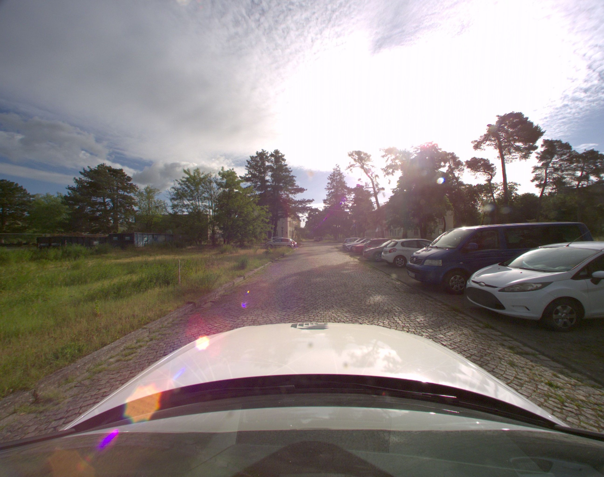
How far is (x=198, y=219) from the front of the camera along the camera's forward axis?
26.5 m

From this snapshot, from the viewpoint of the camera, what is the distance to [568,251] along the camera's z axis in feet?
17.3

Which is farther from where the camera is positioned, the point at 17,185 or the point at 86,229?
the point at 17,185

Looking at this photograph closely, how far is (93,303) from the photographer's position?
481 centimetres

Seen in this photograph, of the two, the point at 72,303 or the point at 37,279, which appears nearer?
the point at 72,303

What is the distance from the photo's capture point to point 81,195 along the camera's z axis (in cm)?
4861

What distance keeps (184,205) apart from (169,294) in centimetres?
2702

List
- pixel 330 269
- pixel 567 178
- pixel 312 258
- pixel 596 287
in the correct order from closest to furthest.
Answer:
pixel 596 287 → pixel 330 269 → pixel 312 258 → pixel 567 178

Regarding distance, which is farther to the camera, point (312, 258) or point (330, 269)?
point (312, 258)

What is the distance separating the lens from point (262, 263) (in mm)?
12817

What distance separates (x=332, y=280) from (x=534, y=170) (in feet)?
219

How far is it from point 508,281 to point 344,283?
4.18m

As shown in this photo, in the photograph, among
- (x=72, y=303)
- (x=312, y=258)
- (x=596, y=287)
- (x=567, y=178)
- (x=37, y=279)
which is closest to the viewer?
(x=596, y=287)

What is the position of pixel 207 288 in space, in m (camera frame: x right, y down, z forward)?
(-2.83, 1.45, 6.51)

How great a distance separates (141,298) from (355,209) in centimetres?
6139

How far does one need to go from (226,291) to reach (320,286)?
296 centimetres

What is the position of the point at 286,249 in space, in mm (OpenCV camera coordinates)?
(-2198, 1393, 25649)

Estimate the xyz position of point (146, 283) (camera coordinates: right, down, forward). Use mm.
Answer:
(-4063, 1170, 5743)

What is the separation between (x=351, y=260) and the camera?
14984mm

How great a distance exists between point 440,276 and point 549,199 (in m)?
64.7

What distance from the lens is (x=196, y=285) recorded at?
6.79m

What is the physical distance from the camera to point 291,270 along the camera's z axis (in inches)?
414

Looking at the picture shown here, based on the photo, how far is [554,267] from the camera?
4.38 m
